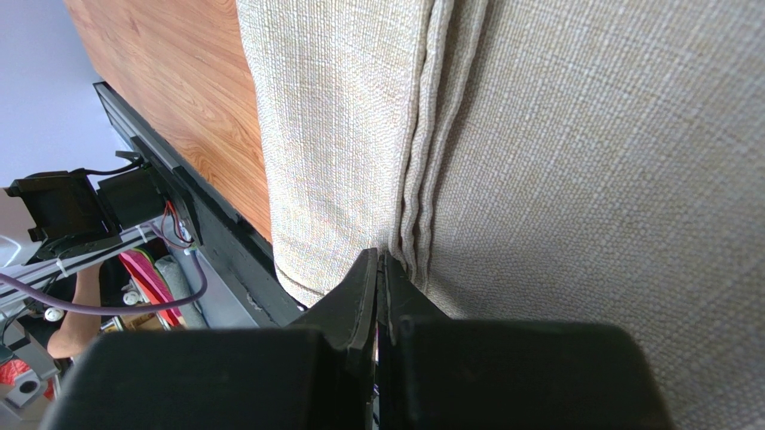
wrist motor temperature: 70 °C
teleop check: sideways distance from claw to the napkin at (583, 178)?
Maybe 1.7 inches to the right.
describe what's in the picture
A wrist-camera view of black gripper fingers at the folds of a beige woven cloth on a wood-grain table, with cables, equipment and part of a person's arm in the background at left.
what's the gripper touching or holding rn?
The black fingertips are right at the folded edge of a beige cloth and look to be touching it.
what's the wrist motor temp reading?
The wrist motor temperature reads 70 °C.
